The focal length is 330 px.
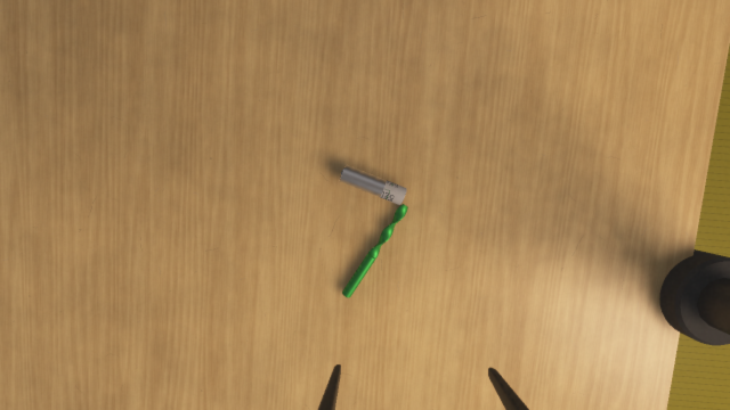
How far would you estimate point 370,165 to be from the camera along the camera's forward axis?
335 millimetres

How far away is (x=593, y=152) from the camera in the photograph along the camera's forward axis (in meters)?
0.331

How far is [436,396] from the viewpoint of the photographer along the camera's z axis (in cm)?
35.6

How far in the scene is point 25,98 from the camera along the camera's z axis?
33.3cm

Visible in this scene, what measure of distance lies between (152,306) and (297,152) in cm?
22.7

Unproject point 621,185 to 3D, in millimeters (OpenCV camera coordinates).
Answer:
(259, -20, 334)

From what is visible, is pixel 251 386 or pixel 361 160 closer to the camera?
pixel 361 160

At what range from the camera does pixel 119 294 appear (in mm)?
350

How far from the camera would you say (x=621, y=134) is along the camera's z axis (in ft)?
1.081

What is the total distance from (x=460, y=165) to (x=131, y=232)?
0.347 meters

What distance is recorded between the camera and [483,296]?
34.6 centimetres

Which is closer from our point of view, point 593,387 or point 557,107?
point 557,107

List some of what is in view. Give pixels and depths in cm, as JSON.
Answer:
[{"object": "battery", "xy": [373, 185], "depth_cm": 31.9}]

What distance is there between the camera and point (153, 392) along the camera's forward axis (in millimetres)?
360

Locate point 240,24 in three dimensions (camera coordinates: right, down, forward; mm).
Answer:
(-123, -178, 324)

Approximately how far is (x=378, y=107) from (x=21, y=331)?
45.0cm
